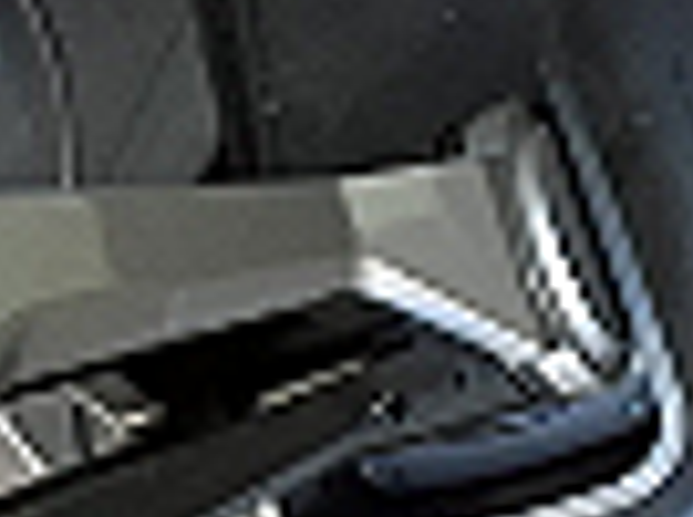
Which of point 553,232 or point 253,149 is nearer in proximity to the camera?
point 553,232

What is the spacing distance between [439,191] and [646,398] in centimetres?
18.8

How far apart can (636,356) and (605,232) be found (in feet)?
0.185

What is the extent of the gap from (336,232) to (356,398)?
0.157 ft

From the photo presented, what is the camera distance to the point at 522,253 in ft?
1.064

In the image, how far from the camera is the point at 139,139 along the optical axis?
54.9cm

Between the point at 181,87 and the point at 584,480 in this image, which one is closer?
the point at 584,480

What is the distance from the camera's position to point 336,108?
1.679ft

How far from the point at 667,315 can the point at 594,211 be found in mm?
61

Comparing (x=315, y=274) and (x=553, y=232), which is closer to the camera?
(x=315, y=274)

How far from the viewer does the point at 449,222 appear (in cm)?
30.0

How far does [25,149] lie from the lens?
597 millimetres

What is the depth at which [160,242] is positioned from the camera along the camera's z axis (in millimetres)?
204

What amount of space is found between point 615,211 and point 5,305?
262 millimetres

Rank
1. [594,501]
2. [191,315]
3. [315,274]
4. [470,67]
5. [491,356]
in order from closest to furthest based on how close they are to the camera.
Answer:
[191,315], [315,274], [491,356], [594,501], [470,67]

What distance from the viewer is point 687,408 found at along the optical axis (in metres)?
0.379

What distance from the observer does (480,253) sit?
12.05 inches

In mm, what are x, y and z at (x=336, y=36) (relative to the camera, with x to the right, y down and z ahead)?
(-4, -126, 518)

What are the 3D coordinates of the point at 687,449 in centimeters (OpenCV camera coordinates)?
(14.9, 8.4, 37.8)

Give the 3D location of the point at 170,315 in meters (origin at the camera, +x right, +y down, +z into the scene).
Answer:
(-0.037, 0.012, 0.206)

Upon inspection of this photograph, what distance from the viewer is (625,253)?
0.366 m

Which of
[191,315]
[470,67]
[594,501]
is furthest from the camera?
[470,67]

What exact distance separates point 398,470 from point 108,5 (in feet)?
1.054
